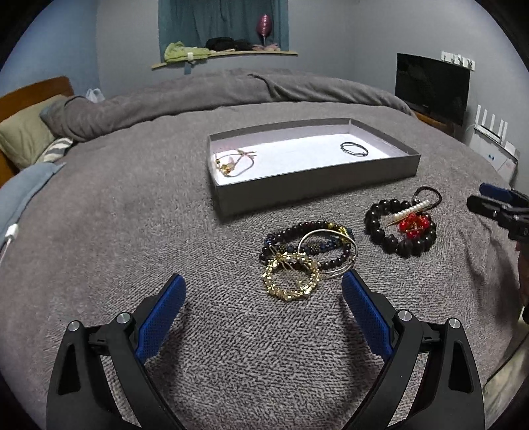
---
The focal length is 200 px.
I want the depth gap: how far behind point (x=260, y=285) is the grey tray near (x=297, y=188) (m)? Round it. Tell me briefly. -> By about 0.06m.
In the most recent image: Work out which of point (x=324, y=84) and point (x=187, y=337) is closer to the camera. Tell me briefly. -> point (x=187, y=337)
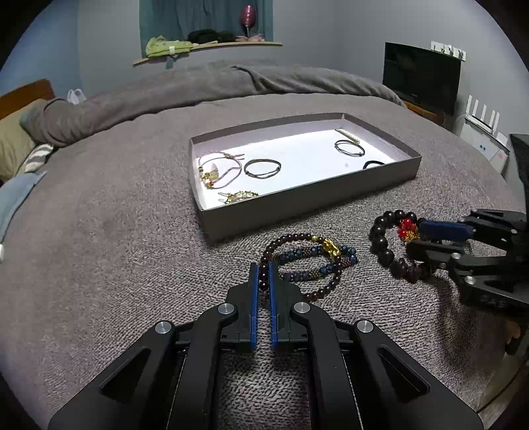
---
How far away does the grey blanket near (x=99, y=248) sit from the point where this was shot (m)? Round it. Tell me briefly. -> 0.17m from the camera.
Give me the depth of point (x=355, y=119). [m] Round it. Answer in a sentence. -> It's 0.32m away.
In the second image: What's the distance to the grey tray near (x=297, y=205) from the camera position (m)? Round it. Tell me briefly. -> Somewhere near 0.18m.
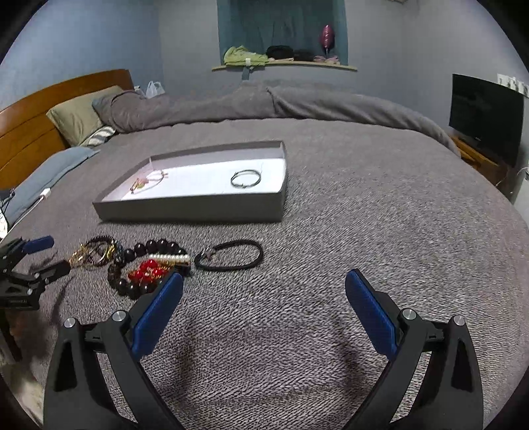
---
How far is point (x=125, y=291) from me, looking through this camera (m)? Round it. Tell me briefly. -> Maybe 0.14m.
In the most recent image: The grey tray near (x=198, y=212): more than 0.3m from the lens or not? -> Nope
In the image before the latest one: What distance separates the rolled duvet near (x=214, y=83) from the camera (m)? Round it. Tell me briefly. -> About 0.60m from the camera.
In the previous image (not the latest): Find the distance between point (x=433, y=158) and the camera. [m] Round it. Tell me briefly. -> Looks like 0.29m.
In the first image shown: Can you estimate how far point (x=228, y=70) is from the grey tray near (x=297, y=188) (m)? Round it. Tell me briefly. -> Close to 1.25m.
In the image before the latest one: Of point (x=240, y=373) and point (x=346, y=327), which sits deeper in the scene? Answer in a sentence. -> Point (x=240, y=373) is more distant.
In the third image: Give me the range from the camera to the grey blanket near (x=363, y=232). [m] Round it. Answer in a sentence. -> I'd estimate 0.19m.
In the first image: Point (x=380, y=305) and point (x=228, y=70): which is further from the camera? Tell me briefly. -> point (x=228, y=70)
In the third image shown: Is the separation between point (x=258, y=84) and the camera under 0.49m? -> Nope
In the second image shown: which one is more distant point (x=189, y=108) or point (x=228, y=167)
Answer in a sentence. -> I'd go with point (x=189, y=108).
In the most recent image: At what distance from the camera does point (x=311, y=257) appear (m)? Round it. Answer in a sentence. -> Point (x=311, y=257) sits about 0.17m away.
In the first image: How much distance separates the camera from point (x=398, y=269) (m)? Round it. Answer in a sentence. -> I'd say 0.13m.
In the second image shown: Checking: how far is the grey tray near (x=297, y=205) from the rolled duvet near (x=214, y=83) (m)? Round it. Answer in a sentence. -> It's about 0.67m.
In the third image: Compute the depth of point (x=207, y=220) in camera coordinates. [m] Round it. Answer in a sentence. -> It's 0.23m away.
